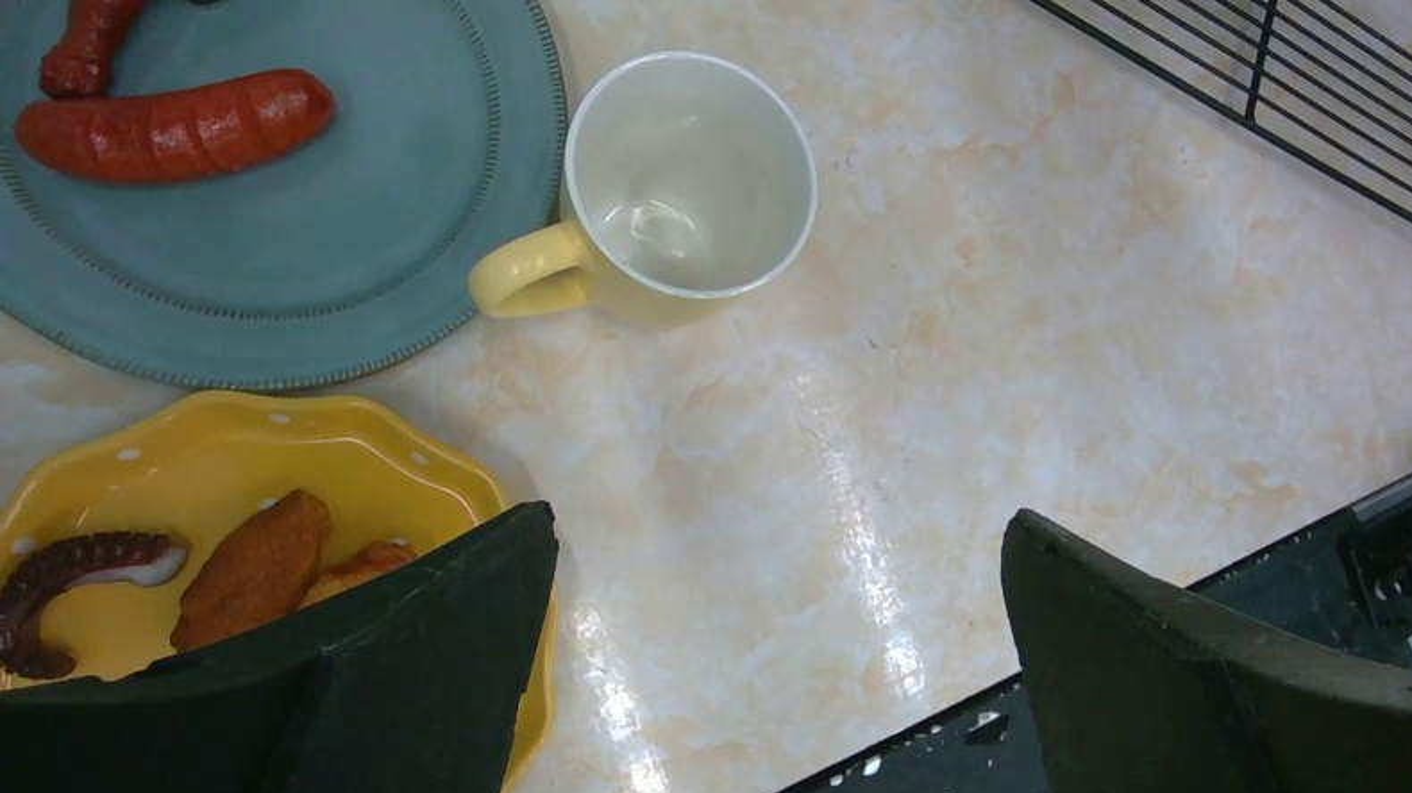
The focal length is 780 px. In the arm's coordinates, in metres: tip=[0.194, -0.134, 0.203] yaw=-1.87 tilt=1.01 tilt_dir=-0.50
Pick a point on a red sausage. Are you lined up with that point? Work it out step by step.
Red sausage: pixel (213, 129)
Spot straight below the gripper: (639, 519)
Error right in the image ≈ -0.154 m
Error up in the image ≈ 0.134 m
Image right, in the arm's axes = (cos(yaw), sin(yaw)) = (cos(-1.87), sin(-1.87)) = (-0.295, -0.956)
Image up, in the arm's axes = (-sin(yaw), cos(yaw)) = (0.956, -0.295)
Move = error right · image right + error up · image up = -0.154 · (-0.295, -0.956) + 0.134 · (0.956, -0.295) = (0.174, 0.108) m
New position = tip + move = (0.194, -0.134) + (0.174, 0.108) = (0.368, -0.026) m
Distance to move = √(0.174² + 0.108²) = 0.205 m
Lined up (within 0.02 m)? 0.205 ≥ 0.02, so no
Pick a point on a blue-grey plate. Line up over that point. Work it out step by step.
Blue-grey plate: pixel (265, 277)
Spot straight below the gripper: (639, 519)
Error right in the image ≈ -0.143 m
Error up in the image ≈ 0.090 m
Image right, in the arm's axes = (cos(yaw), sin(yaw)) = (cos(-1.87), sin(-1.87)) = (-0.295, -0.956)
Image up, in the arm's axes = (-sin(yaw), cos(yaw)) = (0.956, -0.295)
Move = error right · image right + error up · image up = -0.143 · (-0.295, -0.956) + 0.090 · (0.956, -0.295) = (0.128, 0.110) m
New position = tip + move = (0.194, -0.134) + (0.128, 0.110) = (0.322, -0.024) m
Distance to move = √(0.128² + 0.110²) = 0.169 m
Lined up before moving (within 0.02 m)? 0.169 ≥ 0.02, so no
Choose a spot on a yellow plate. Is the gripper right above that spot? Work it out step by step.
Yellow plate: pixel (181, 474)
Spot straight below the gripper: (639, 519)
Error right in the image ≈ -0.166 m
Error up in the image ≈ 0.017 m
Image right, in the arm's axes = (cos(yaw), sin(yaw)) = (cos(-1.87), sin(-1.87)) = (-0.295, -0.956)
Image up, in the arm's axes = (-sin(yaw), cos(yaw)) = (0.956, -0.295)
Move = error right · image right + error up · image up = -0.166 · (-0.295, -0.956) + 0.017 · (0.956, -0.295) = (0.065, 0.154) m
New position = tip + move = (0.194, -0.134) + (0.065, 0.154) = (0.259, 0.020) m
Distance to move = √(0.065² + 0.154²) = 0.167 m
Lined up (within 0.02 m)? 0.167 ≥ 0.02, so no
